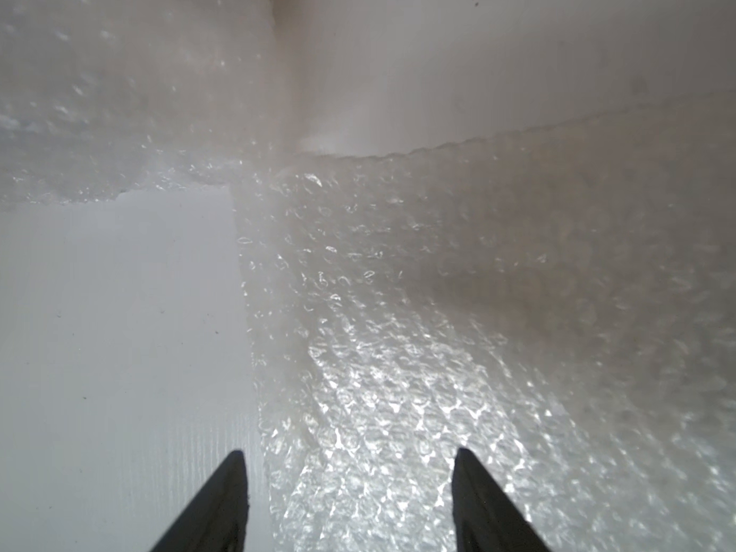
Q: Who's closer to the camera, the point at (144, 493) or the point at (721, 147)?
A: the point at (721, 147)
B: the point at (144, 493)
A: A
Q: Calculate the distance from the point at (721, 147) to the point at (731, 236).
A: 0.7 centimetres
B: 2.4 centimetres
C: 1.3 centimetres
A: B
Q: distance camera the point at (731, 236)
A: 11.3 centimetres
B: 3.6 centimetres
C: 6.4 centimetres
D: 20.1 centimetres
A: A
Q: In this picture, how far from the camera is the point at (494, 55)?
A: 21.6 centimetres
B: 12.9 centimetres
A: B
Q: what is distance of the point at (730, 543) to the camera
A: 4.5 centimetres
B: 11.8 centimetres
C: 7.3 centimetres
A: B
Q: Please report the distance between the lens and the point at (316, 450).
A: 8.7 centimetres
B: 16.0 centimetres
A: B
